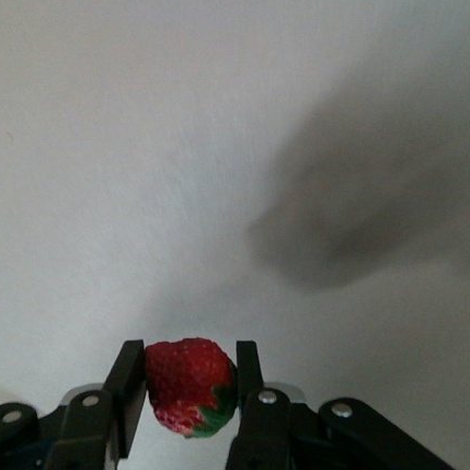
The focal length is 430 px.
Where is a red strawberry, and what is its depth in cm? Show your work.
Pixel: (187, 386)
Endpoints: (186, 338), (199, 437)
Apparent size = √((199 - 186)² + (437 - 338)²) = 100 px
True size ≈ 3.3 cm
Depth = focal length × true size / apparent size = 430 × 3.3 / 100 = 14.2 cm
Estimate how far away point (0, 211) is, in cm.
24.6
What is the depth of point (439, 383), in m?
0.189
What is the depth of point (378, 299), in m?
0.183
